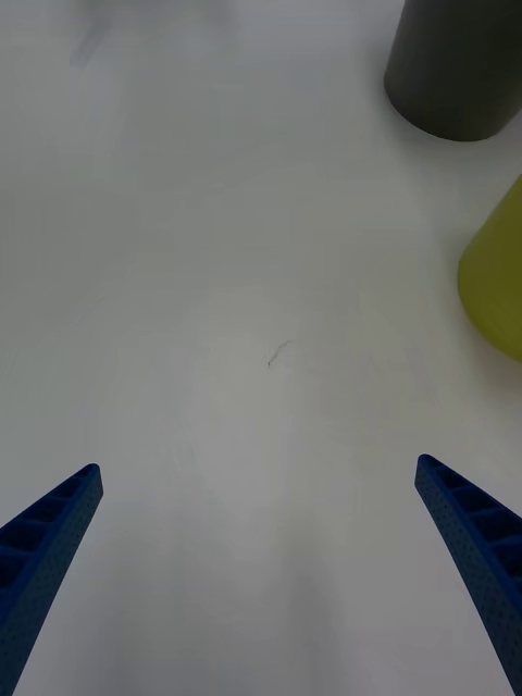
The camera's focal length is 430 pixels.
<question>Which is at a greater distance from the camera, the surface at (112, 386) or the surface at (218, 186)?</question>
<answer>surface at (218, 186)</answer>
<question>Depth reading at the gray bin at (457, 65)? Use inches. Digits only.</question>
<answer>16.3</answer>
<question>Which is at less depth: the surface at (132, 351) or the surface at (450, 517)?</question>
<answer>surface at (450, 517)</answer>
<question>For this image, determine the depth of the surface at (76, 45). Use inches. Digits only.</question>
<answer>18.7</answer>
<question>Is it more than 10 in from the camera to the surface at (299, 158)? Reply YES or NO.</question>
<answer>YES</answer>
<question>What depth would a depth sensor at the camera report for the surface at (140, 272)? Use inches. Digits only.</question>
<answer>15.0</answer>
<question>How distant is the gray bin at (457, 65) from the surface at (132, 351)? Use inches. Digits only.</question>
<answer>16.3</answer>
